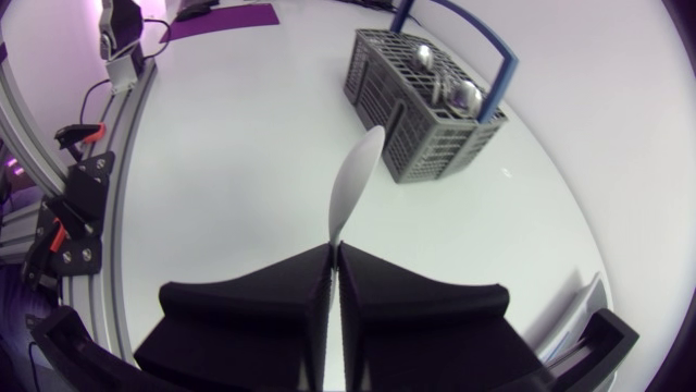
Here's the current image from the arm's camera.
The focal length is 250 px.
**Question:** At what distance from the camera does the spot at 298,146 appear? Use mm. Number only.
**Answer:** 329

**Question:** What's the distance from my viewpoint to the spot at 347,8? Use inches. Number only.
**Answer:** 30.2

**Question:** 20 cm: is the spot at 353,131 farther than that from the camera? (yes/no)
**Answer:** Yes

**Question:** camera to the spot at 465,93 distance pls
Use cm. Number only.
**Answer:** 21.9

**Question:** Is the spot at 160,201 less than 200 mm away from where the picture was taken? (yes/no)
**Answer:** No

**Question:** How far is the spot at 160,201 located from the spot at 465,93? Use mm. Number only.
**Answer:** 367

